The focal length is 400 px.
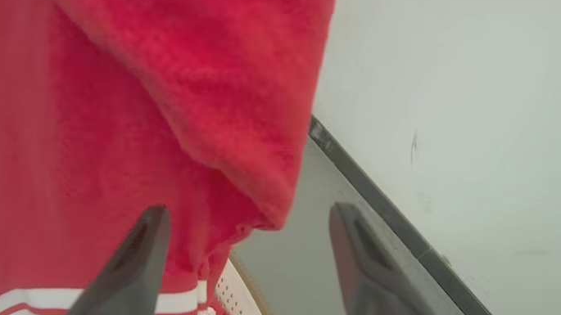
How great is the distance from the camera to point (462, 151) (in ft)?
2.516

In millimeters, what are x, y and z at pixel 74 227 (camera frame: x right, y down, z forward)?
(-90, 29, 166)

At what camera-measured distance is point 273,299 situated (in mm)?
695

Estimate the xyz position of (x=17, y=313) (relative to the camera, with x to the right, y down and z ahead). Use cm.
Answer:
(-14.3, 8.3, 19.4)

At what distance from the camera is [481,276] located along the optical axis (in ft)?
2.519

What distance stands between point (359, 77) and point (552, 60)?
343mm

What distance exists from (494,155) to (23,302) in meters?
0.729

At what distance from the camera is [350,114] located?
0.943 meters

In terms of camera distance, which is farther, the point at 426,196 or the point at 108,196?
the point at 426,196

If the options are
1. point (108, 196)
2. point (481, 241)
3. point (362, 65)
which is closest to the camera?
point (108, 196)

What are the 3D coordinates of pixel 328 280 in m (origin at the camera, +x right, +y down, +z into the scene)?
(0.095, 0.233, 0.768)

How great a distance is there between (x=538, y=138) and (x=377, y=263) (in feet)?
2.277

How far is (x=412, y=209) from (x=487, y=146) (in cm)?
19.2

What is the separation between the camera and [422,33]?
0.795 m

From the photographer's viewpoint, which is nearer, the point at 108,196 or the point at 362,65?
the point at 108,196

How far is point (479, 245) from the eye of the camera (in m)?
0.763

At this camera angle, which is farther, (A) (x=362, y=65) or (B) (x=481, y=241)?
(A) (x=362, y=65)

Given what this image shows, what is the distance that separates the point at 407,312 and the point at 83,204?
0.138 metres

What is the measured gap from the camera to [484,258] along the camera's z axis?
759 mm

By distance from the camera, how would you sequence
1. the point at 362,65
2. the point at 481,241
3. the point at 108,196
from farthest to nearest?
the point at 362,65 > the point at 481,241 > the point at 108,196

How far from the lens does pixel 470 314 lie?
0.789 meters

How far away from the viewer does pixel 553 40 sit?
25.51 inches
